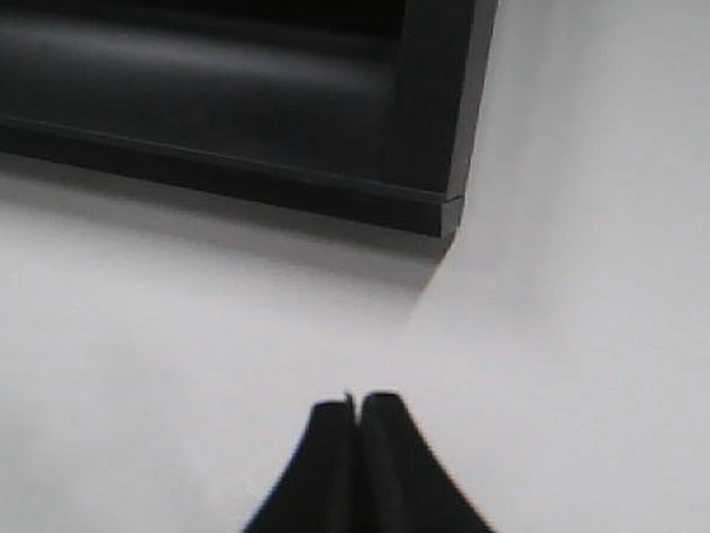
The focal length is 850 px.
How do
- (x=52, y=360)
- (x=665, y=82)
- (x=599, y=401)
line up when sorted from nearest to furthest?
(x=665, y=82) < (x=599, y=401) < (x=52, y=360)

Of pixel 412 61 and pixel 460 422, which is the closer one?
pixel 412 61

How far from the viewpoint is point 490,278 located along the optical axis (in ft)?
1.627

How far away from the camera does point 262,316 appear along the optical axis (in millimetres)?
542

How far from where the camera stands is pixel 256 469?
0.564 meters

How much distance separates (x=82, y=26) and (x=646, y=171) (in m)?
0.327

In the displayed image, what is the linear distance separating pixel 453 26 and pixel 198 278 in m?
0.242

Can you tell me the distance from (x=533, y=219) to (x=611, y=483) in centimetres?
15.9

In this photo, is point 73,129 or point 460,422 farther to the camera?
point 460,422

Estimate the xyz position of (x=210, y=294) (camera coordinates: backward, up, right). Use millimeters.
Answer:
(-548, -18, -92)

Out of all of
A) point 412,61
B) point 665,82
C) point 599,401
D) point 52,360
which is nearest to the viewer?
point 412,61

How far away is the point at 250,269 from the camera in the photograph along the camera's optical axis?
1.764ft

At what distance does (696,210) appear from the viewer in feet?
1.500

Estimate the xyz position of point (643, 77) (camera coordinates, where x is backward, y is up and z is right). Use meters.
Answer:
(-0.450, 0.100, 0.152)

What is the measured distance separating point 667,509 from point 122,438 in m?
0.348

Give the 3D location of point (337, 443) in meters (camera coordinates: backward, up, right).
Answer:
(-0.103, -0.021, -0.002)

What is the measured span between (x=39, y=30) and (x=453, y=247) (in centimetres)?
27.4

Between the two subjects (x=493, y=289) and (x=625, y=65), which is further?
(x=493, y=289)

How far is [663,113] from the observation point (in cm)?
45.1

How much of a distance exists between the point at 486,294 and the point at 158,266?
21.2 cm

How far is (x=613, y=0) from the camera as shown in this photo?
0.445 meters

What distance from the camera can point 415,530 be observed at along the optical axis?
82 millimetres

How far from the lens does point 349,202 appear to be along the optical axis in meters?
0.439
